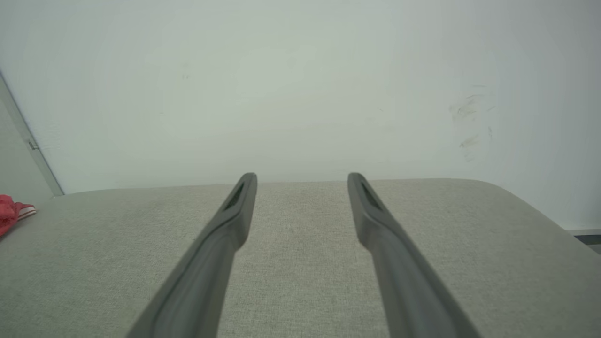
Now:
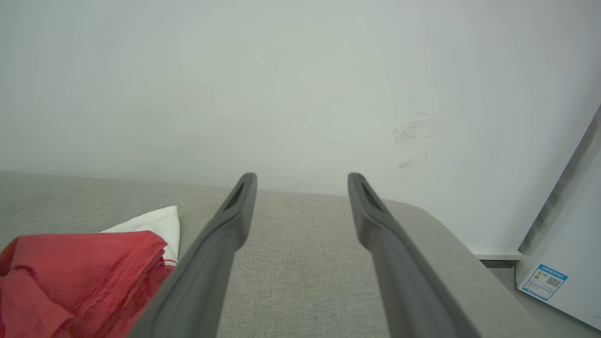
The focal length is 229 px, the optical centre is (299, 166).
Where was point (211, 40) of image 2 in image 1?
[265, 55]
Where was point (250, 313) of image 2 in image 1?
[341, 275]
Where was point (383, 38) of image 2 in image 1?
[426, 19]
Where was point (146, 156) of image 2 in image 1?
[221, 165]
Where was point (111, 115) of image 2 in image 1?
[191, 134]
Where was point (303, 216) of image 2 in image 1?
hidden
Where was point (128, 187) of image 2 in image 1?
[217, 189]
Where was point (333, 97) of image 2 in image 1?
[382, 85]
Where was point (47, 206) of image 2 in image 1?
[162, 209]
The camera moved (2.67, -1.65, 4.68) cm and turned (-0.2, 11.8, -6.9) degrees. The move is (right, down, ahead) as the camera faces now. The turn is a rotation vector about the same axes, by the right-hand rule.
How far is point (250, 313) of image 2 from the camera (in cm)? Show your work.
Same point in image 1: (341, 275)
Lens distortion: small
With the camera's turn undone = (341, 275) rotated by (0.2, -11.8, 6.9) degrees = (280, 274)
Shift in y = 274 - 313 = -39 px
Pixels from centre = 274 - 166 = 108 px
Depth = (focal length × move down - pixels from centre × move ahead) / shift = (229 × (-1.65) - 108 × 4.68) / (-39) = (-377.85 - 505.44) / (-39) = -883.29 / (-39) = 22.6 cm
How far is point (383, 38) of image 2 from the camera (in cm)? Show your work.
Same point in image 1: (426, 19)
Lens distortion: small
With the camera's turn undone = (426, 19) rotated by (0.2, -11.8, 6.9) degrees = (385, 44)
Shift in y = 44 - 38 = 6 px, too small to triangulate
Depth ≈ 51.6 cm
